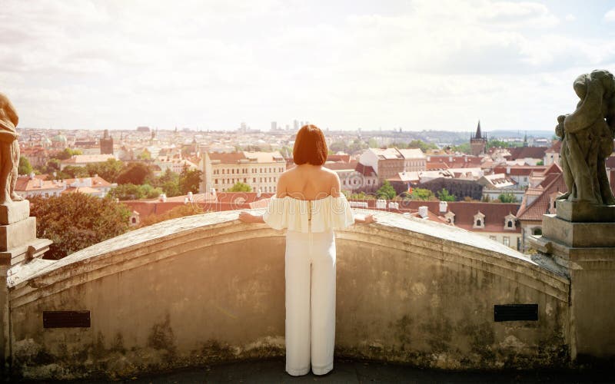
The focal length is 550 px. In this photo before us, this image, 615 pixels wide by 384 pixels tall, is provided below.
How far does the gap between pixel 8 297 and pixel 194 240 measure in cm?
165

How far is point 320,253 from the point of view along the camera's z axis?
14.3 feet

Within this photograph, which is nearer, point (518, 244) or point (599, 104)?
point (599, 104)

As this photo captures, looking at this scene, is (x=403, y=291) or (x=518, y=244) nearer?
(x=403, y=291)

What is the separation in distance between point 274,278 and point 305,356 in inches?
32.1

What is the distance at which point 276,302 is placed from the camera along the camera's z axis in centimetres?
506

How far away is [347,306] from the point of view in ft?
16.6

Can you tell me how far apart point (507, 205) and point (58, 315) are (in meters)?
51.1

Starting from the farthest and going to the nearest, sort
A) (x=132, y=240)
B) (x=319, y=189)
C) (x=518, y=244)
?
(x=518, y=244) → (x=132, y=240) → (x=319, y=189)

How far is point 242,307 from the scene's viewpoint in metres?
5.01

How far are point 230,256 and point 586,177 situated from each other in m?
3.26

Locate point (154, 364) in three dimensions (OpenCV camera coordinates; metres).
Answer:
(-1.37, 1.54, 4.90)

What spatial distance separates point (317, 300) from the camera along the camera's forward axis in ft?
14.4

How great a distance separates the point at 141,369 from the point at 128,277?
0.83 m

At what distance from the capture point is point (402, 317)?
16.4ft

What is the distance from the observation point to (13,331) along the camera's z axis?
15.7 feet

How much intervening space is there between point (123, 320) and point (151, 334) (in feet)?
0.91

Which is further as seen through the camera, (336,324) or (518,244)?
(518,244)

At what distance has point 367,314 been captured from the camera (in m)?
5.03

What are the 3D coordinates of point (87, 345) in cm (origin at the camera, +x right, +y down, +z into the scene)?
(-194, 136, 485)

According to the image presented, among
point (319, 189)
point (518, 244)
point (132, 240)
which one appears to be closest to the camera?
point (319, 189)

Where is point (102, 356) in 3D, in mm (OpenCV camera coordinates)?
(-1811, 1458, 4859)

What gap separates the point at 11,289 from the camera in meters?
4.73
